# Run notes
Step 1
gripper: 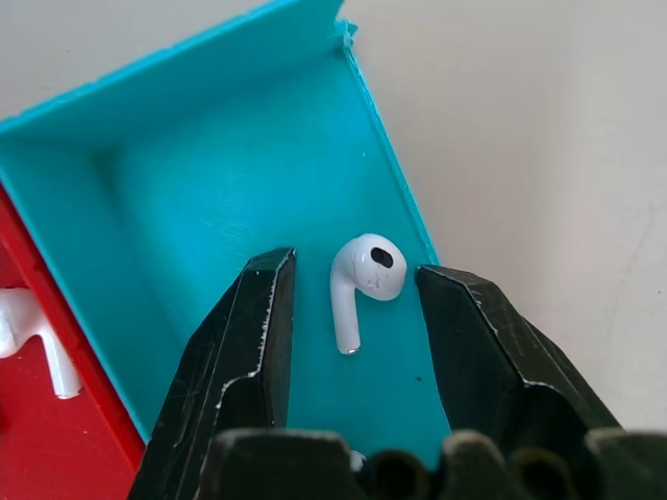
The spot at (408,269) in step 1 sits 5 in from the camera.
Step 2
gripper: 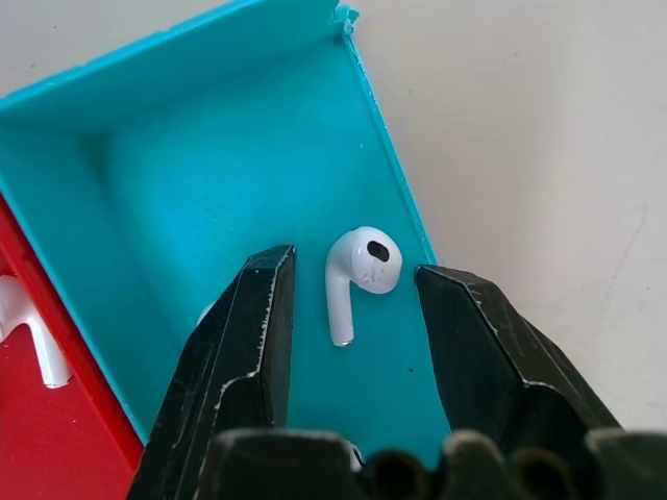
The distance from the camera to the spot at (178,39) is 3 in.
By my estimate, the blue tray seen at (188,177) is 4 in from the camera.
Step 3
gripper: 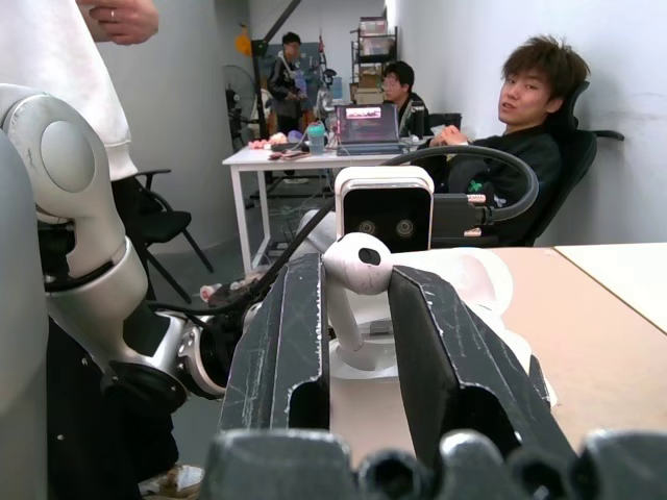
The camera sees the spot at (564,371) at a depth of 16 in.
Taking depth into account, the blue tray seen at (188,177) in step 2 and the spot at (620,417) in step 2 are 6 in apart.
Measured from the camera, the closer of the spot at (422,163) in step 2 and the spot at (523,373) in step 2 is the spot at (523,373) in step 2.
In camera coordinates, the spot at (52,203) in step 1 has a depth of 4 in.
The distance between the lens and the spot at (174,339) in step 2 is 5 in.
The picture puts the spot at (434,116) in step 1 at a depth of 4 in.
